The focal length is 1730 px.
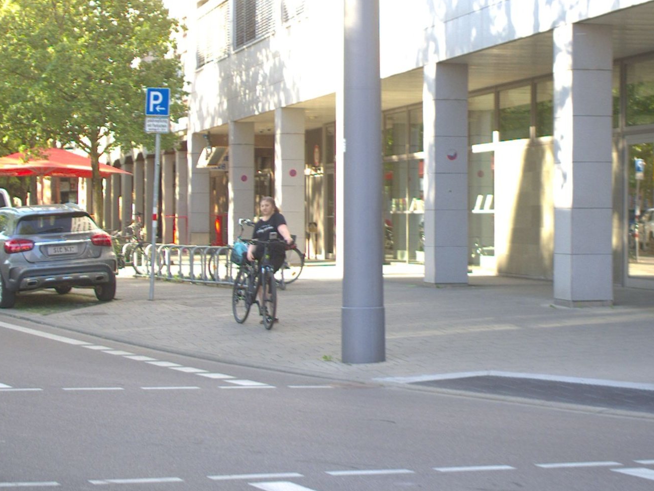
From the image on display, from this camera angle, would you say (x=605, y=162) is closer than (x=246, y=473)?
No

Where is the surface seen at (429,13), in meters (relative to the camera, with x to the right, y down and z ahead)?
(1.73, -3.88, 29.19)

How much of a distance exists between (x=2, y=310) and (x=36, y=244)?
191 inches

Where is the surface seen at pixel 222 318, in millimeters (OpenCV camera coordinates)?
(-1192, 817, 19607)

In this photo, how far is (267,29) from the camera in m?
42.8

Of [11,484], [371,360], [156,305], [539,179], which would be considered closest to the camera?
[11,484]

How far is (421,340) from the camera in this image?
1695 centimetres

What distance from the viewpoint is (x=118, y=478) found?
327 inches

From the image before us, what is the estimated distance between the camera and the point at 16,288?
25165mm

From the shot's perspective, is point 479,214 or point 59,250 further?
point 479,214

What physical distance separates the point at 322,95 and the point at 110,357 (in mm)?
28838

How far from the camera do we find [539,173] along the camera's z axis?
31.6 metres

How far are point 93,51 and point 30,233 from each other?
55.2 ft

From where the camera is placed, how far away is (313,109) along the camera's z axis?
40.1 metres

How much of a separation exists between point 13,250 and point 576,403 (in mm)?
15206

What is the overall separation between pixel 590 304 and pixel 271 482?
12.1 meters

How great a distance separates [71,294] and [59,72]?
18.1m

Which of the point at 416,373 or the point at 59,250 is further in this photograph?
the point at 59,250

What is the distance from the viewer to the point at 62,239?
1010 inches

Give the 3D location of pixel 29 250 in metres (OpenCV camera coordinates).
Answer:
(-4.43, 0.07, 25.67)

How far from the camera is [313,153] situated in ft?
132

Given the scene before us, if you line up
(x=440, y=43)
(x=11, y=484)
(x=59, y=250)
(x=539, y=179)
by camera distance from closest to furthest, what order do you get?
(x=11, y=484) < (x=59, y=250) < (x=440, y=43) < (x=539, y=179)

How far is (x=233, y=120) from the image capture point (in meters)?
53.3
